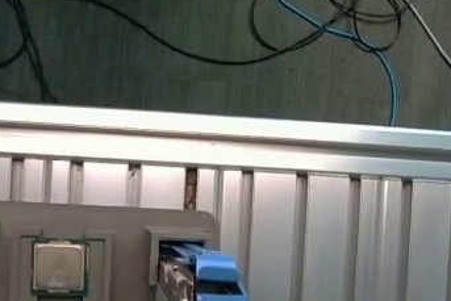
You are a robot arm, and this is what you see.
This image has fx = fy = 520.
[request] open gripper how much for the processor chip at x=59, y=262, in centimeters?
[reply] Maybe 3.4 cm.
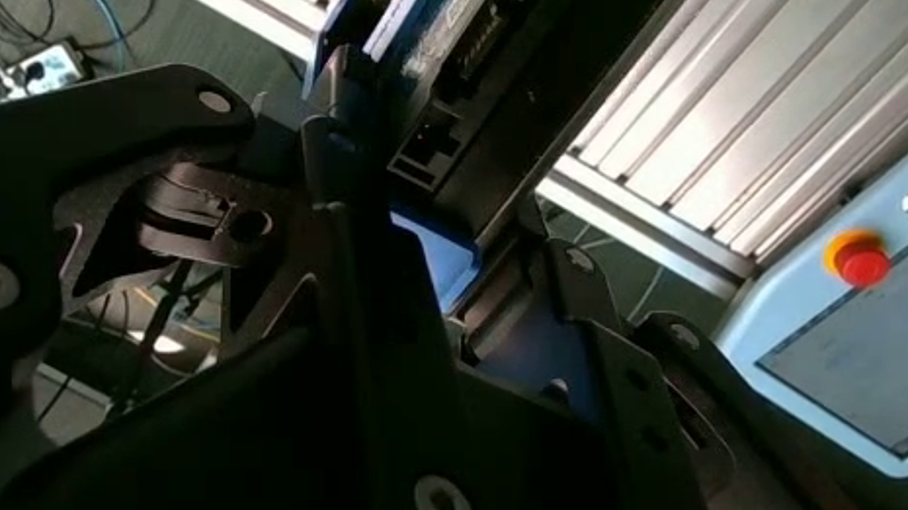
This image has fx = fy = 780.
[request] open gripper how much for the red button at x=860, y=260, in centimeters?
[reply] Maybe 3.0 cm.
